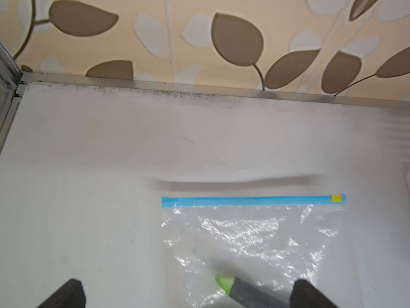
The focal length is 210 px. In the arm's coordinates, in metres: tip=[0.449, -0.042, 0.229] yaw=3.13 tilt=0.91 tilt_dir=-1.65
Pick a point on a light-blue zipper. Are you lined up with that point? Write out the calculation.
Light-blue zipper: at (249, 200)
Going straight down, the gripper lands at: (172, 284)
Gap right in the image ~ 0.107 m
Gap up in the image ~ 0.100 m
Image right, in the arm's axes = (cos(yaw), sin(yaw)) = (cos(3.13), sin(3.13)) = (-1.000, 0.012)
Image up, in the arm's axes = (-sin(yaw), cos(yaw)) = (-0.012, -1.000)
Move = gap right * image right + gap up * image up = 0.107 * (-1.000, 0.012) + 0.100 * (-0.012, -1.000) = (-0.108, -0.099) m
Goal = tip + move = (0.449, -0.042) + (-0.108, -0.099) = (0.341, -0.141) m
Distance to move = sqrt((-0.108)**2 + (-0.099)**2) = 0.147 m
Lined up (within 0.02 m)? 0.147 >= 0.02, so no
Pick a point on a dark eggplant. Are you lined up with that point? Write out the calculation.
Dark eggplant: at (256, 299)
Going straight down, the gripper lands at: (172, 284)
Gap right in the image ~ 0.108 m
Gap up in the image ~ -0.017 m
Image right, in the arm's axes = (cos(yaw), sin(yaw)) = (cos(3.13), sin(3.13)) = (-1.000, 0.012)
Image up, in the arm's axes = (-sin(yaw), cos(yaw)) = (-0.012, -1.000)
Move = gap right * image right + gap up * image up = 0.108 * (-1.000, 0.012) + (-0.017) * (-0.012, -1.000) = (-0.108, 0.018) m
Goal = tip + move = (0.449, -0.042) + (-0.108, 0.018) = (0.341, -0.024) m
Distance to move = sqrt((-0.108)**2 + 0.018**2) = 0.109 m
Lined up (within 0.02 m)? 0.109 >= 0.02, so no
